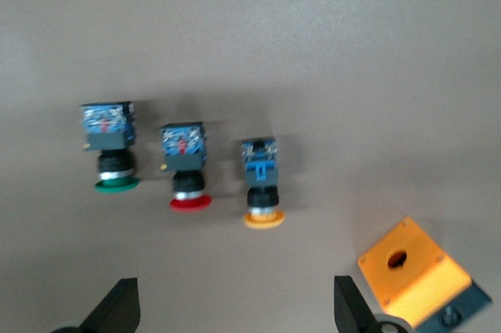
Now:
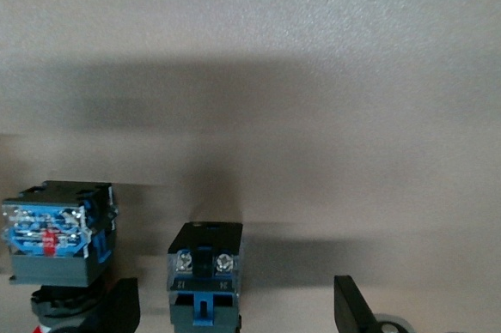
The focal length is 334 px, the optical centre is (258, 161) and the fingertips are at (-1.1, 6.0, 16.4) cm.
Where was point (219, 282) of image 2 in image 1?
[268, 156]
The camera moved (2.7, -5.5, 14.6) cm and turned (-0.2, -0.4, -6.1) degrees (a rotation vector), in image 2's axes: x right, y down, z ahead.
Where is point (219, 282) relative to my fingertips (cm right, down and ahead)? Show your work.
Same point in image 1: (268, 156)
Lens distortion: small
Corrected for the turn = (268, 156) rotated by (0.2, 0.4, 6.1) degrees = (271, 156)
Parallax in y = 156 - 282 = -126 px
Pixels from centre = 156 - 161 = -5 px
Depth = (focal length × move down - pixels from centre × move ahead) / parallax = (334 × (-5.5) - (-5) × 14.6) / (-126) = (-1837 - (-73)) / (-126) = -1764 / (-126) = 14.0 cm
Right of the camera = (x - centre x) × depth / focal length = (219 - 258) × 14.0 / 334 = -1.6 cm
Down from the camera = (y - centre y) × depth / focal length = (282 - 161) × 14.0 / 334 = 5.1 cm
From the fingertips = (right, down, depth) - fingertips = (-1.6, 5.1, 14.0) - (-1.1, 6.0, 16.4) = (-0.5, -0.9, -2.4) cm
Is that point where the fingertips would close? maybe
